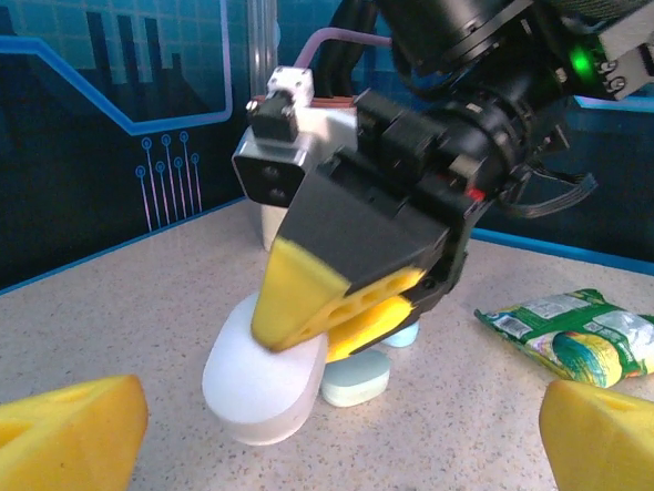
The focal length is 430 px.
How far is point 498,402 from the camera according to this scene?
341 mm

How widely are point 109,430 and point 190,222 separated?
64.6 cm

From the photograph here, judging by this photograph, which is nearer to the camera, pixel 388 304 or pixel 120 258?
pixel 388 304

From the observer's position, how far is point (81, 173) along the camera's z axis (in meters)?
0.572

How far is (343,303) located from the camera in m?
0.152

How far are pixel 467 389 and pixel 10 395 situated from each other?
0.365 meters

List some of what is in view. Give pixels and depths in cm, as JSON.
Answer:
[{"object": "pale-blue case", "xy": [364, 381], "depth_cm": 32.6}]

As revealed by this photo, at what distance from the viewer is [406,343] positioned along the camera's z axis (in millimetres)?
402

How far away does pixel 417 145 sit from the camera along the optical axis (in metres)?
0.158

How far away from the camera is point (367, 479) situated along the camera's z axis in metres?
0.277

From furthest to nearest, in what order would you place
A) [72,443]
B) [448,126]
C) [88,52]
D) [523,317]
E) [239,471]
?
1. [88,52]
2. [523,317]
3. [239,471]
4. [448,126]
5. [72,443]

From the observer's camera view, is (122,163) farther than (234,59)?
No

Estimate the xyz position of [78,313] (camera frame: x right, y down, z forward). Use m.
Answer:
(-0.258, 0.070, 0.449)

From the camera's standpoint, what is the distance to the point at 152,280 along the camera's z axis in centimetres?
51.7

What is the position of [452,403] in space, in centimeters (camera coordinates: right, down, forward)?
(10.0, 12.6, 33.9)

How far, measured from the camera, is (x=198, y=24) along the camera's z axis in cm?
68.2

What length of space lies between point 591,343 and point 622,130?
0.372 meters

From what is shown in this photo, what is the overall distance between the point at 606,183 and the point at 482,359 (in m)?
0.395
